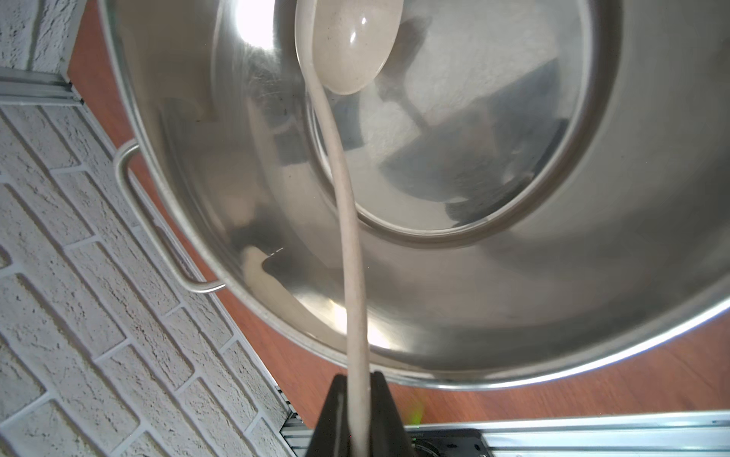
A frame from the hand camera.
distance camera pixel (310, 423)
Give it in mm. About 488 mm.
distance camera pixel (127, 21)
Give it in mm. About 125 mm.
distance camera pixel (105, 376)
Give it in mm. About 366 mm.
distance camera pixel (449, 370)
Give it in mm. About 122 mm.
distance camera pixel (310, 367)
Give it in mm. About 432 mm.
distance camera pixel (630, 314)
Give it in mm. About 93 mm.
